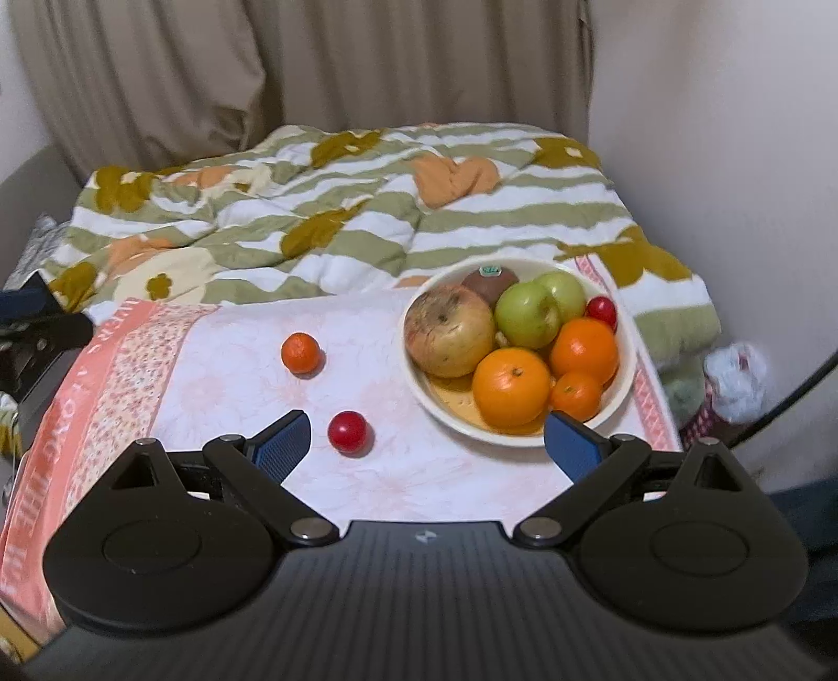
Q: Is the large apple nearer to the camera than the small mandarin, or the other way round? Answer in a sentence.
A: Of the small mandarin and the large apple, the camera is closer to the large apple.
Q: How wide is the large apple, for grasping purposes, in centimeters? Roughly is fine. Answer in a sentence.
A: The breadth of the large apple is about 7 cm.
Q: Out of the small red fruit and the cloth, which one is the farther away? Answer in a sentence.
A: Of the small red fruit and the cloth, the more distant from the viewpoint is the cloth.
Q: Between the bag near (733, 382) and the white bowl near (626, 377), what's the distance, in centimeters? Roughly is fine. Answer in a sentence.
A: Between the bag and the white bowl, the distance is 52 cm.
Q: distance camera the bag
I need it in centimeters. Roughly is fine. Answer in a sentence.
A: The range from the camera to the bag is 56 cm.
